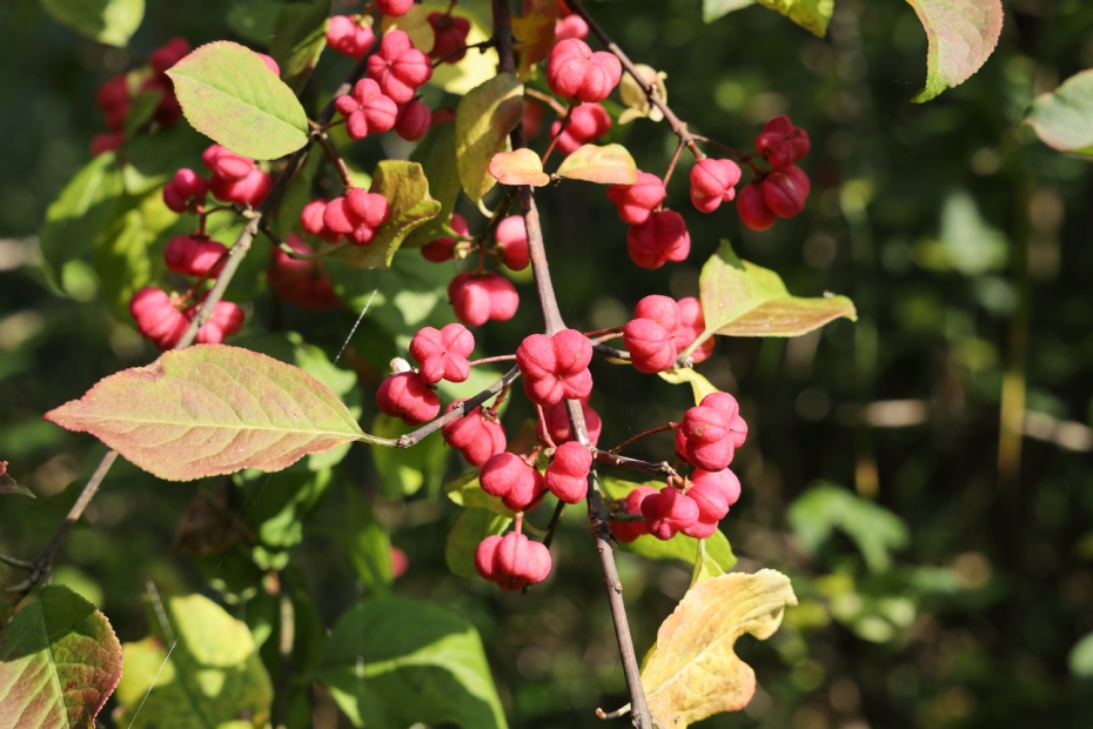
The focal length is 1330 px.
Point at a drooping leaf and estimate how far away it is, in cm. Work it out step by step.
Position in the image: (212, 413)
Opposite edges: (47, 413), (350, 415)
Size in the image = √((350 - 47)² + (415 - 413)²) = 303 px
Real size ≈ 5.7 cm
Depth = focal length · real size / size in the image = 1330 · 5.7 / 303 = 25.0 cm
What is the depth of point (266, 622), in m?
0.373
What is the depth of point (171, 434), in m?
0.245
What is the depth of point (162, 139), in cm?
38.3
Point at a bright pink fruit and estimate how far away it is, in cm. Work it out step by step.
Position in the image: (556, 367)
Opposite edges: (524, 378), (591, 354)
Size in the image = √((591 - 524)² + (378 - 354)²) = 71 px
Real size ≈ 1.3 cm
Depth = focal length · real size / size in the image = 1330 · 1.3 / 71 = 24.4 cm
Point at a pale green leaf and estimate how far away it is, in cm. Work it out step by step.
Position in the image: (239, 101)
Opposite edges: (181, 60), (302, 146)
Size in the image = √((302 - 181)² + (146 - 60)²) = 148 px
Real size ≈ 3.1 cm
Depth = focal length · real size / size in the image = 1330 · 3.1 / 148 = 27.9 cm
